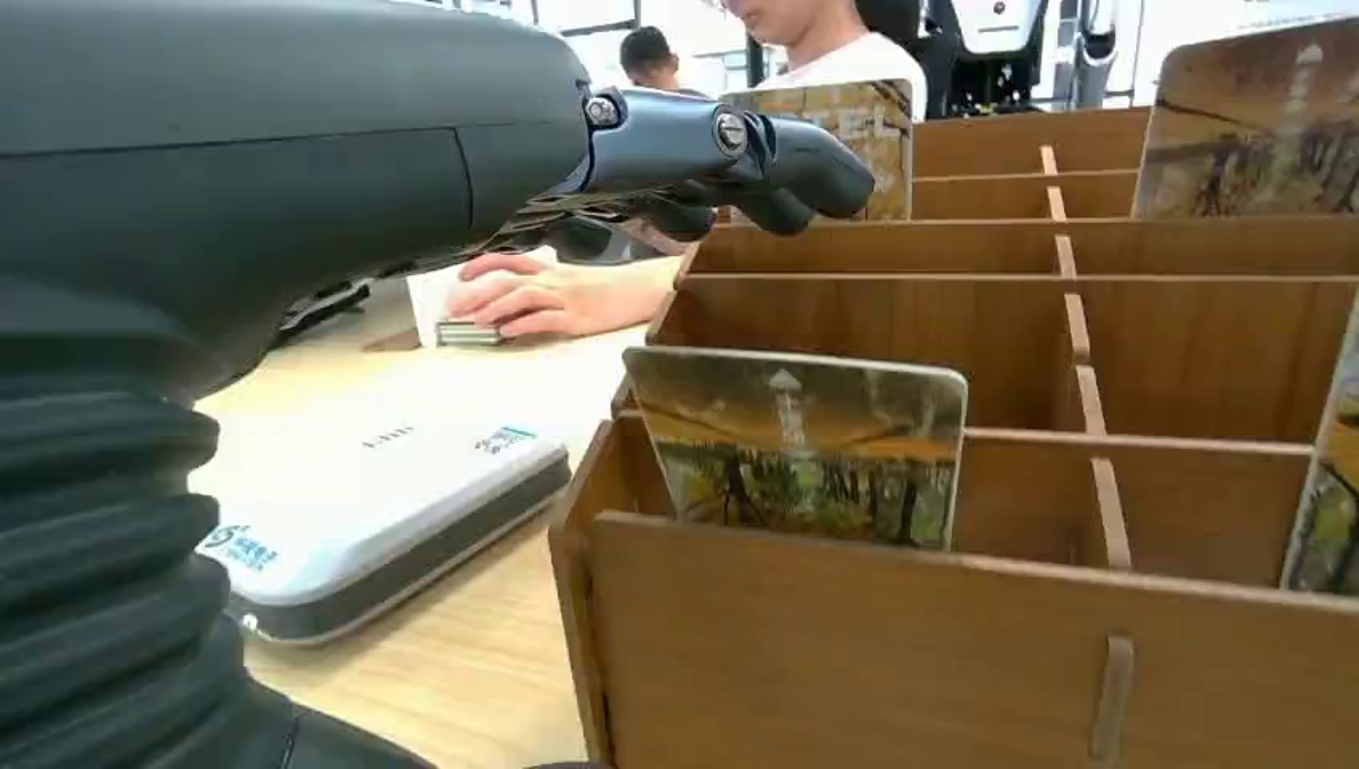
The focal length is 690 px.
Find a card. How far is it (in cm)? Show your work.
Pixel: (808, 441)
Edge pixels: (646, 426), (958, 461)
Span in the image = √((958 − 646)² + (461 − 426)²) = 314 px
Real span ≈ 5.1 cm
Distance = focal length × real span / span in the image = 690 × 5.1 / 314 = 11.2 cm
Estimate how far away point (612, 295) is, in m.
0.529
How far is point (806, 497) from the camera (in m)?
0.119
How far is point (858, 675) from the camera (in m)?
0.120
